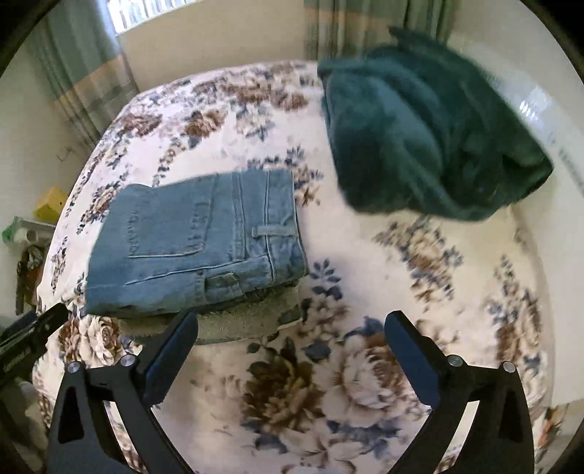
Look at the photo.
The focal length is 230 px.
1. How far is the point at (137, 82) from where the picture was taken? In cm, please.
It's 91.2 cm away.
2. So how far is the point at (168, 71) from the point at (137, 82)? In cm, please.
Somewhere around 26.7 cm.
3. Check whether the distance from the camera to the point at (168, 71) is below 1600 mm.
Yes
